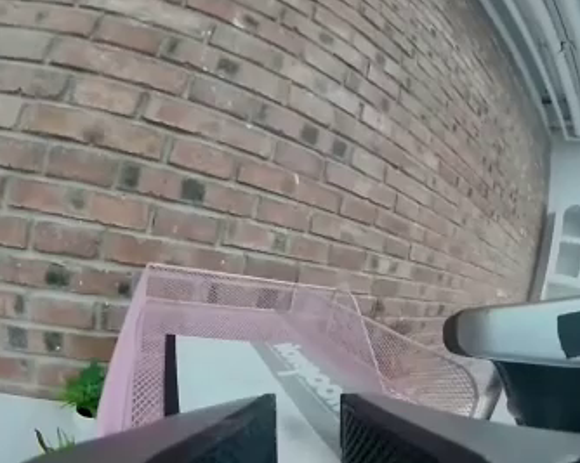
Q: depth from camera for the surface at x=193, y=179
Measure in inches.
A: Its depth is about 16.8 in.
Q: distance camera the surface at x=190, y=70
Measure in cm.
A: The camera is 40.7 cm from the surface at x=190, y=70.
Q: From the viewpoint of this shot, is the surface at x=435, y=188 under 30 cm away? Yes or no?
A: No
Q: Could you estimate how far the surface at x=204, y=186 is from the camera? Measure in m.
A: It's roughly 0.436 m from the lens.
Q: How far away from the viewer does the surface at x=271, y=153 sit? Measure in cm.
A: Approximately 49.1 cm.
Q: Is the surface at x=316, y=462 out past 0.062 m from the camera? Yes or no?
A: Yes
